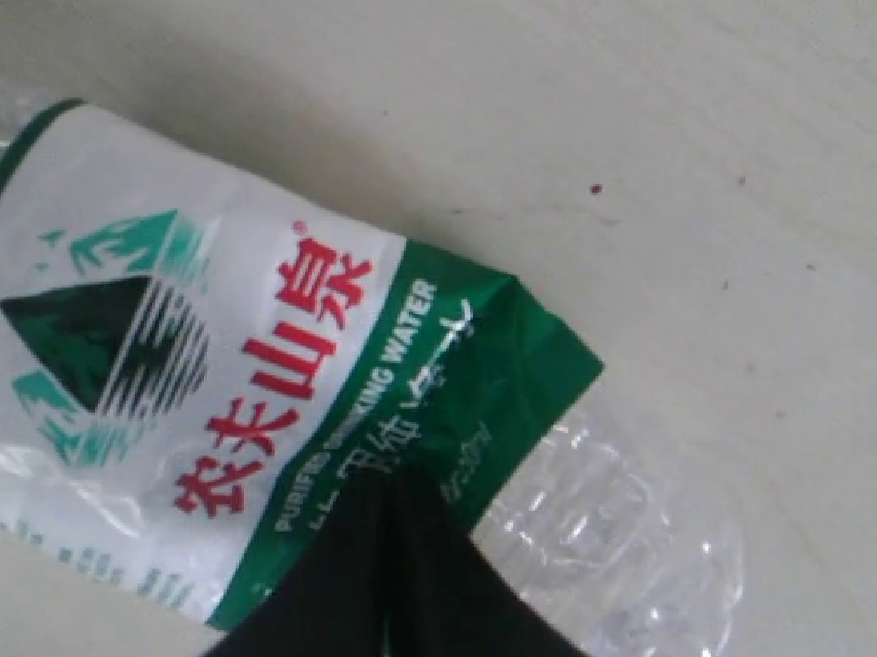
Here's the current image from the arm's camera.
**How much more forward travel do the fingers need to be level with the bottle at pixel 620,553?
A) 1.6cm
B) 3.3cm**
A)

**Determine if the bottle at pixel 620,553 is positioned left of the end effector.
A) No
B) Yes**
A)

